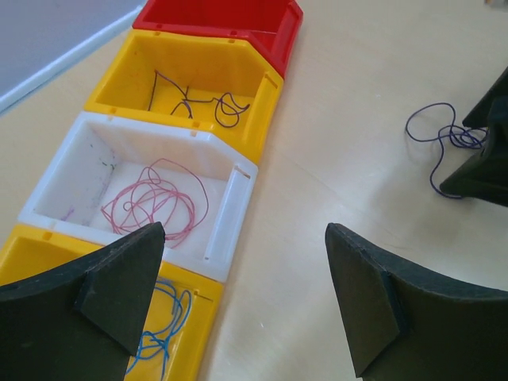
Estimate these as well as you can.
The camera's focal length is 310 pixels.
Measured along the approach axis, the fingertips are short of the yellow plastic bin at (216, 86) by 10.6 in.
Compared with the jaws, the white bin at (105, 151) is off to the left.
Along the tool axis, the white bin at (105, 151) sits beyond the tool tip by 6.6 in.
